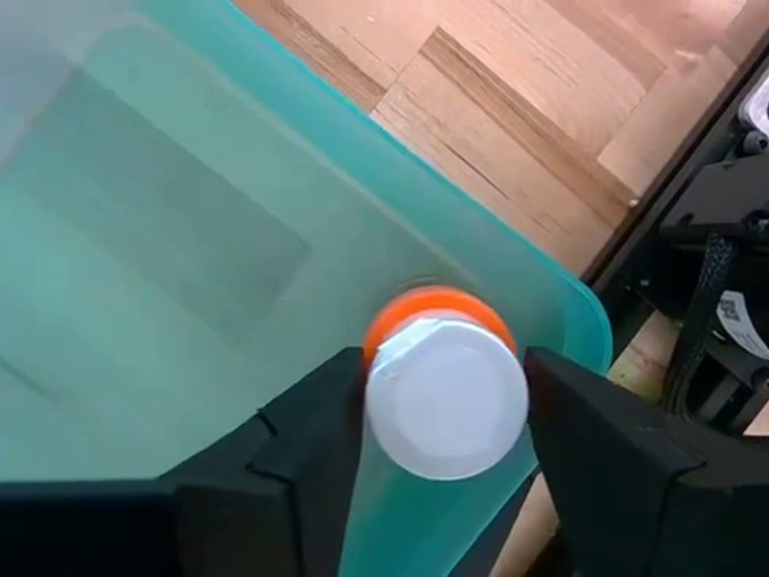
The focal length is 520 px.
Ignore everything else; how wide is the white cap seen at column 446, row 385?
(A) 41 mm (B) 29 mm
(B) 29 mm
